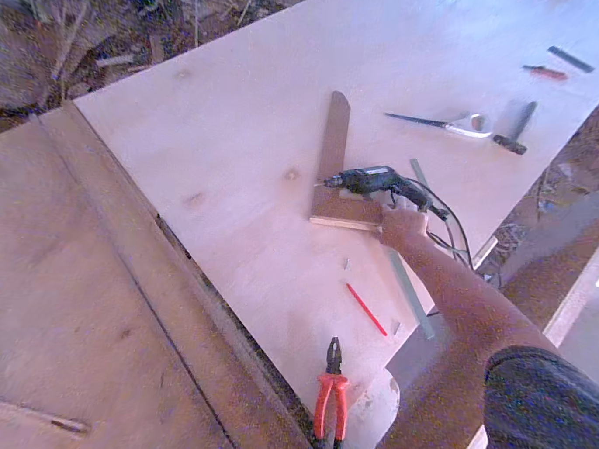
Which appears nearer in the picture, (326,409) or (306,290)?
(326,409)

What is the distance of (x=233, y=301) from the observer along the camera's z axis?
23.09 inches

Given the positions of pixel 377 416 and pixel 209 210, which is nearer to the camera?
pixel 377 416

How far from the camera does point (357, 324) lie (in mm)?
571

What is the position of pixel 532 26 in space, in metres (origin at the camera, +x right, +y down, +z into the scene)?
(0.955, -0.811, 1.033)

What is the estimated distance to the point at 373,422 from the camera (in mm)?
499

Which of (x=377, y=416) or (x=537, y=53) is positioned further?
(x=537, y=53)

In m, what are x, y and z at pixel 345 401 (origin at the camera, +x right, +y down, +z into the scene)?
(0.091, 0.351, 0.499)

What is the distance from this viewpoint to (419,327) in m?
0.552

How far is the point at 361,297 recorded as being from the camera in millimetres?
592

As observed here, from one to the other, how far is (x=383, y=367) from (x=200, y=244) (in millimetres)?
512

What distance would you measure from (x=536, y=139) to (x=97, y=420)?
144.0cm

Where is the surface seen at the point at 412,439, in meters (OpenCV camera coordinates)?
(0.215, 0.409, 0.479)

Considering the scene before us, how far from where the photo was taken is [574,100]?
0.884 meters

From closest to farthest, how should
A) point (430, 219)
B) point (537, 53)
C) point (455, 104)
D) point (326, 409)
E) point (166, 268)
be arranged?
point (326, 409) → point (166, 268) → point (430, 219) → point (455, 104) → point (537, 53)

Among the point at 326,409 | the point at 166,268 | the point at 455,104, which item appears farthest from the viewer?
the point at 455,104

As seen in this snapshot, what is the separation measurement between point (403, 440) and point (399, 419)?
0.031 meters

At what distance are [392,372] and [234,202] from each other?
1.829 feet

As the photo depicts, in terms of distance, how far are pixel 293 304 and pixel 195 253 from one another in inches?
10.81

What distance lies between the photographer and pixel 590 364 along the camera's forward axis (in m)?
1.090

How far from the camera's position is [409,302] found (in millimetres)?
576

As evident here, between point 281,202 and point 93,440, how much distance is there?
59.7cm

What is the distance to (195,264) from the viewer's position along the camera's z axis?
0.615 meters
